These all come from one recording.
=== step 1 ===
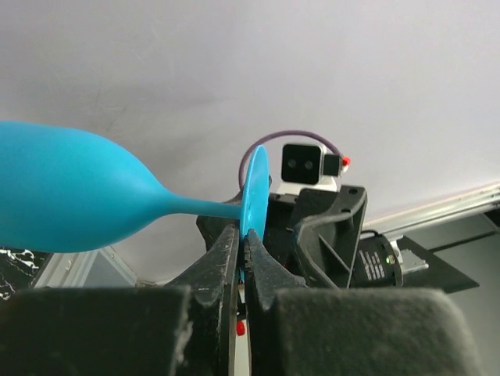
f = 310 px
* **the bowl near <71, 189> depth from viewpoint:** 16 centimetres
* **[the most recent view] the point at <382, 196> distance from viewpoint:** 68 centimetres
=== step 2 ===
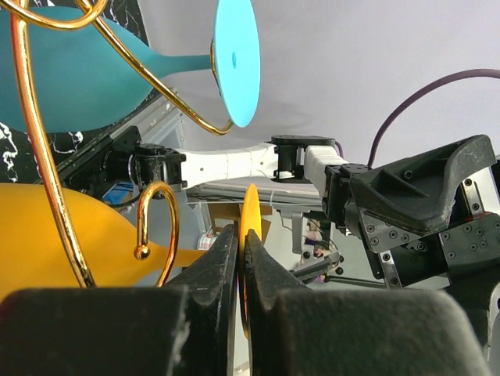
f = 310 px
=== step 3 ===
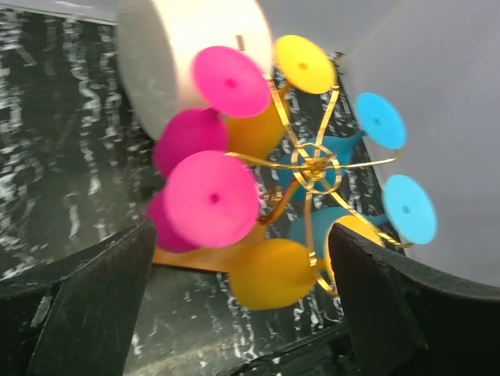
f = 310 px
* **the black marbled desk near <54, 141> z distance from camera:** 51 centimetres
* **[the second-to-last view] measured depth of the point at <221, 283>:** 8 centimetres
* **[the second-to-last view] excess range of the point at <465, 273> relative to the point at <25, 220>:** 9 centimetres
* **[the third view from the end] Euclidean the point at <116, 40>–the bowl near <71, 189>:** 39 centimetres
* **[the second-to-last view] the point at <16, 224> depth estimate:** 14 centimetres
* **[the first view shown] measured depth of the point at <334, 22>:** 45 centimetres
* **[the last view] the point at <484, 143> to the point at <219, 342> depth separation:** 14 centimetres
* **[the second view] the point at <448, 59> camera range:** 55 centimetres
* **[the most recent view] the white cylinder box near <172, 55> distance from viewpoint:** 39 centimetres
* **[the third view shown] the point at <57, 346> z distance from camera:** 7 centimetres
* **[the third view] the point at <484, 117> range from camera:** 66 centimetres
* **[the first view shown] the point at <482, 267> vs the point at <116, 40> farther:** The point at <482, 267>
